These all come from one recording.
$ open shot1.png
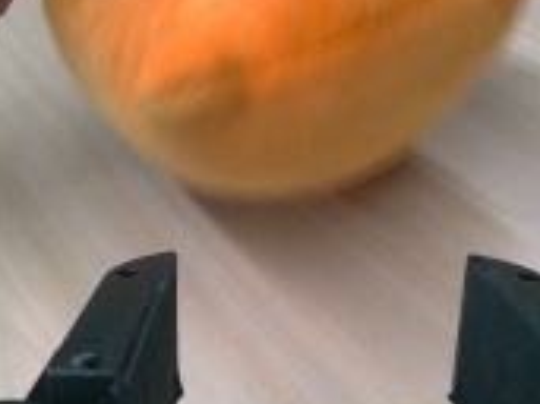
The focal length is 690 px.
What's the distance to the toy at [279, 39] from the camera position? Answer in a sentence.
In this image, the depth of the toy at [279, 39] is roughly 16.4 cm.
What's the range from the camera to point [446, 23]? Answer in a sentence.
Point [446, 23] has a depth from the camera of 17.7 cm.
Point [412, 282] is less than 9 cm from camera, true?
no
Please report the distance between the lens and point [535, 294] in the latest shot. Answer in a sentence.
The z-distance from the camera to point [535, 294] in the latest shot is 8.5 cm.
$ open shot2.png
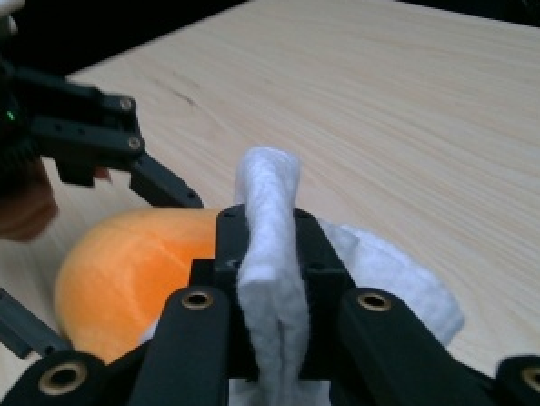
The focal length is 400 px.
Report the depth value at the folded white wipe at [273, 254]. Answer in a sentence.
From where the picture was taken, the folded white wipe at [273, 254] is about 7.5 cm away.
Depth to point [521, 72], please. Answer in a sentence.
Point [521, 72] sits 39.1 cm from the camera.
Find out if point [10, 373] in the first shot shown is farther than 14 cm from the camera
yes
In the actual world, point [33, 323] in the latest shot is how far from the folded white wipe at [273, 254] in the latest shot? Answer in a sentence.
The 3D distance between point [33, 323] in the latest shot and the folded white wipe at [273, 254] in the latest shot comes to 10.5 cm.
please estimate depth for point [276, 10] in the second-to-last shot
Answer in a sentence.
Point [276, 10] in the second-to-last shot appears at a camera distance of 16.4 cm.
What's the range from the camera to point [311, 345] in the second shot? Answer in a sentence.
The distance between the lens and point [311, 345] in the second shot is 7.9 cm.
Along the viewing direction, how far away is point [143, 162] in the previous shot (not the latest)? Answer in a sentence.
From where the picture was taken, point [143, 162] in the previous shot (not the latest) is about 29.7 cm away.
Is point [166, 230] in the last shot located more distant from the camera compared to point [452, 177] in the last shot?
no
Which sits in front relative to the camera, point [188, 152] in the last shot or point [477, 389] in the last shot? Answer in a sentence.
Weighing point [188, 152] in the last shot against point [477, 389] in the last shot for camera distance, the nearer is point [477, 389] in the last shot.
